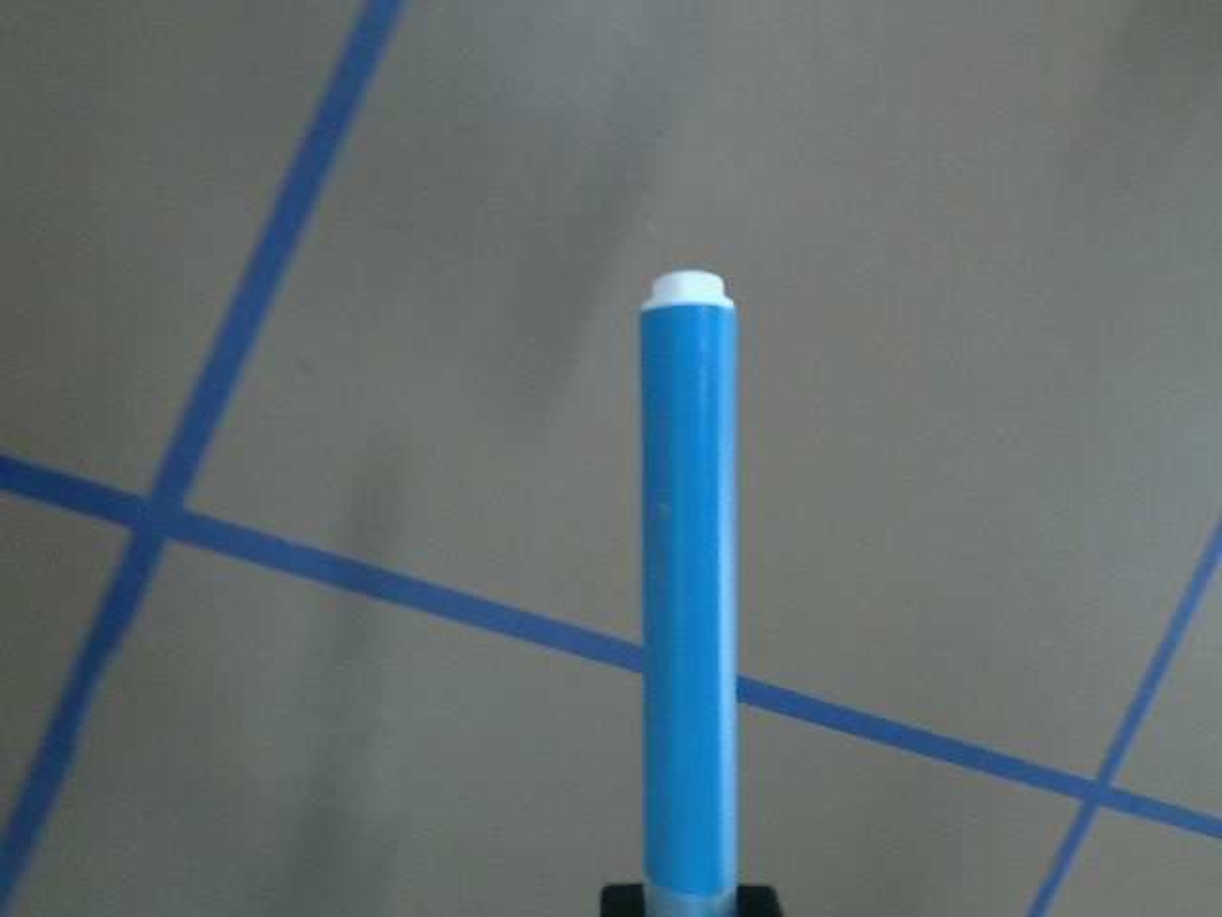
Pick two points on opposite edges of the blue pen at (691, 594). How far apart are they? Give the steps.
Physical span ≈ 1.3 cm
Opposite edges: (644, 594), (734, 594)
Span in pixels = 734 - 644 = 90 px
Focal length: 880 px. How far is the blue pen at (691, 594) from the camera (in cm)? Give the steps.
Distance = focal length × physical span / span in pixels = 880 × 1.3 / 90 = 12.7 cm
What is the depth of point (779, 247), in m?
0.30
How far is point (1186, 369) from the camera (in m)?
0.36
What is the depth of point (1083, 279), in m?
0.34
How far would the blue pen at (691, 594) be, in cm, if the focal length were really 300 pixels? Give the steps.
Distance = focal length × physical span / span in pixels = 300 × 1.3 / 90 = 4.3 cm
